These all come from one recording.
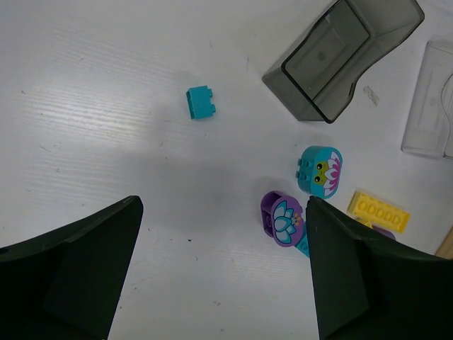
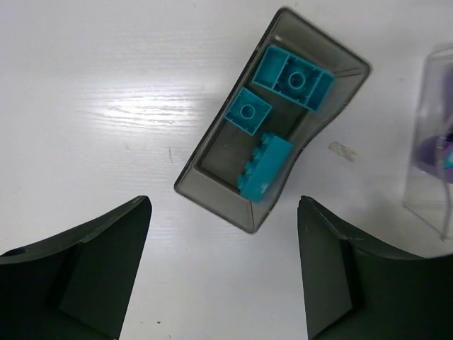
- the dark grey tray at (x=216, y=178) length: 6 in
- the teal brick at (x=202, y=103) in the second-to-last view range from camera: 11 in
